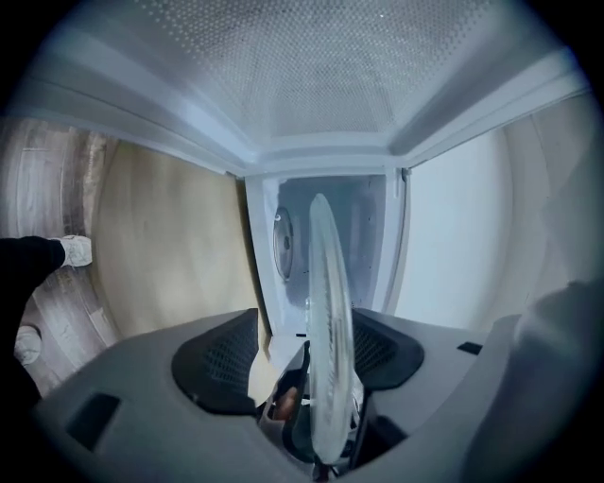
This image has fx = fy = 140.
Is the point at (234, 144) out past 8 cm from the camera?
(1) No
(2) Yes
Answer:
2
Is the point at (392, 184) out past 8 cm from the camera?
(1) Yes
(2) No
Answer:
1
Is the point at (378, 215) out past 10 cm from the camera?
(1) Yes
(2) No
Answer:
1
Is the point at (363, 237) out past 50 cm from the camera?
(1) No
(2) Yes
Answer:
1
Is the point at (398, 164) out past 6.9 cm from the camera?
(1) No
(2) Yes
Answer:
2
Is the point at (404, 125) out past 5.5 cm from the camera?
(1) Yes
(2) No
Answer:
1
